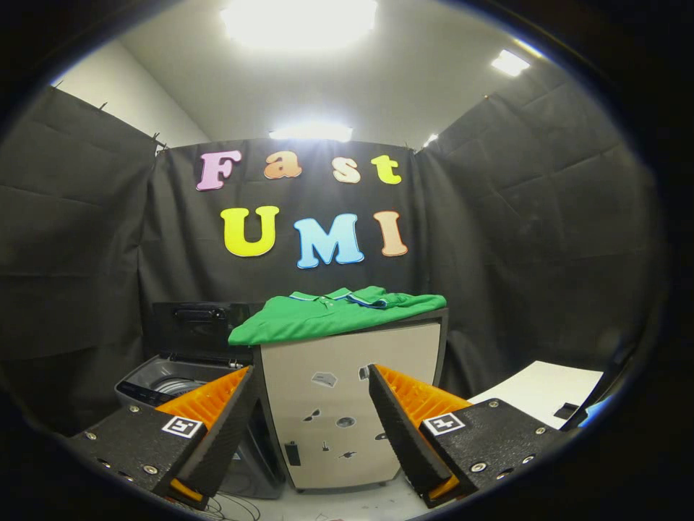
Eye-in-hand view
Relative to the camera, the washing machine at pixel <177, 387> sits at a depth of 48.8 cm.
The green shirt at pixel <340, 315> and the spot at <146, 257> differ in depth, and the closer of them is the green shirt at pixel <340, 315>.
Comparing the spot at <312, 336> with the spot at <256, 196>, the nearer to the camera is the spot at <312, 336>.
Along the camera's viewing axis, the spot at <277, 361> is 38.2 cm out.
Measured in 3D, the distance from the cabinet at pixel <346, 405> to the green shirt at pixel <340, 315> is 22.3 cm.
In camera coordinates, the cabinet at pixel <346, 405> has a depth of 39.6 cm.
